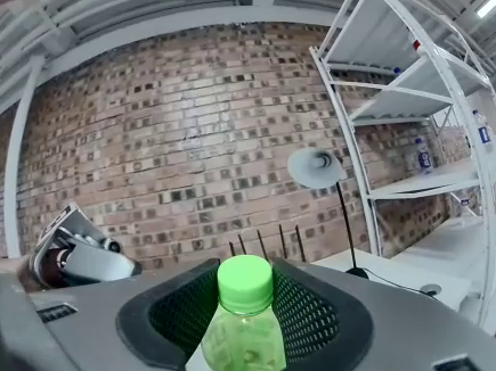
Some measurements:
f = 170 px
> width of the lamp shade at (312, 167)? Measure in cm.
16.4 centimeters
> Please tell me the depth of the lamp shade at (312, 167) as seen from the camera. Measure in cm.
53.3 centimeters
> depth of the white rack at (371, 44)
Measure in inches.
32.0 inches
